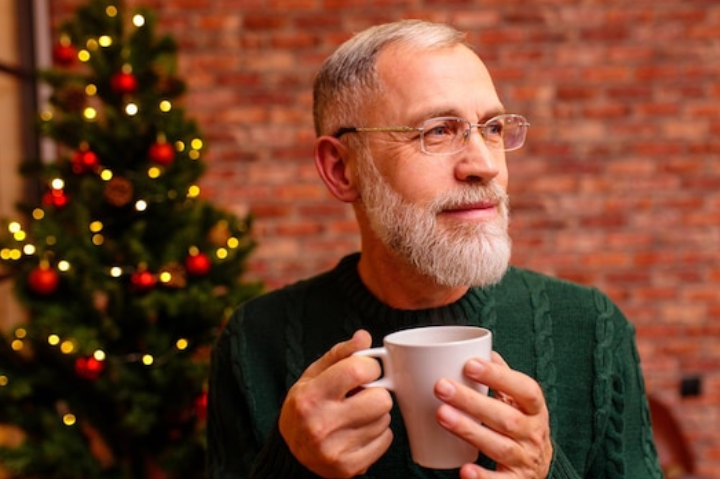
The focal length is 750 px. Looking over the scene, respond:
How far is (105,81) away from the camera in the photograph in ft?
7.45

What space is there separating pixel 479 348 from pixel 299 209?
2484 millimetres

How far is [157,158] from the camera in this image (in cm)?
223

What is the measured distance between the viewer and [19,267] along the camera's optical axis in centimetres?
221

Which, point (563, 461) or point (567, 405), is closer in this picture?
point (563, 461)

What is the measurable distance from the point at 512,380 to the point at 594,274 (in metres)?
2.61

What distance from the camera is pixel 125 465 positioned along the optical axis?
2333 mm

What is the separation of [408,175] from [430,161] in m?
0.04

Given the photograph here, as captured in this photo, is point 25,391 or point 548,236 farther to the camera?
point 548,236

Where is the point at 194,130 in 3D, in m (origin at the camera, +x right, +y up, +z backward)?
(-0.51, 0.34, -2.34)

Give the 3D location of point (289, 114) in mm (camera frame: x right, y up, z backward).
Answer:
(-297, 527, -3181)

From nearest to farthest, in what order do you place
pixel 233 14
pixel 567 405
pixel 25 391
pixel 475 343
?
1. pixel 475 343
2. pixel 567 405
3. pixel 25 391
4. pixel 233 14

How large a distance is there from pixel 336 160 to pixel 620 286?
2343 mm

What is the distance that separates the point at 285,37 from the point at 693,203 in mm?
1862

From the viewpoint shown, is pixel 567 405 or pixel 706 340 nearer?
pixel 567 405

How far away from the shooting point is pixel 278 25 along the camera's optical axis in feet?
10.3

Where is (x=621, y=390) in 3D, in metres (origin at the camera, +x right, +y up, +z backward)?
(0.39, -0.23, -1.12)

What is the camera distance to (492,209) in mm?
1096

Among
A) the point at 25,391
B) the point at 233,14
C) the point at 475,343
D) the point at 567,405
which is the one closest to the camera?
the point at 475,343

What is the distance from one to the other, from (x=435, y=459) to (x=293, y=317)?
472 millimetres

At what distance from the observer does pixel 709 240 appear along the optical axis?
324cm

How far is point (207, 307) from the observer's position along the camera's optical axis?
7.23 ft

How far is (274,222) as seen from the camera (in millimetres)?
3218
